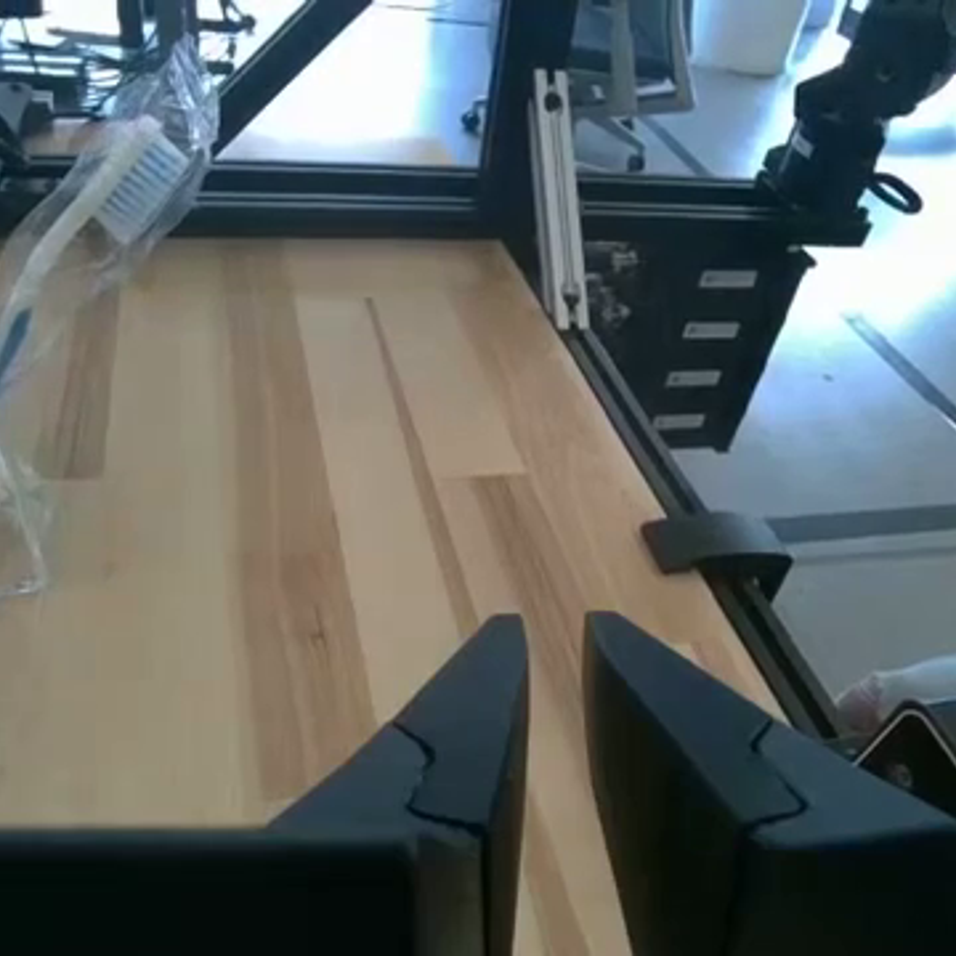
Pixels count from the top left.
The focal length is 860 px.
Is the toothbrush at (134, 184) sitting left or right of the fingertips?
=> left
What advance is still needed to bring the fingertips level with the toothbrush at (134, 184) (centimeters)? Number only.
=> 13.5
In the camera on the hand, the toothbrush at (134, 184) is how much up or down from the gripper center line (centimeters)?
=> up by 5.3
